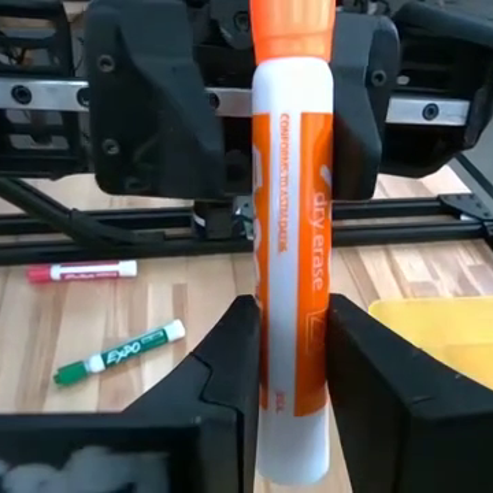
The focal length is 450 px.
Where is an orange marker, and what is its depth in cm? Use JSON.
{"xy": [291, 206], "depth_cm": 9.4}
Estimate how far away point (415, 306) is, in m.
0.430
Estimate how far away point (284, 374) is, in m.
0.098
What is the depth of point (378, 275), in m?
0.545
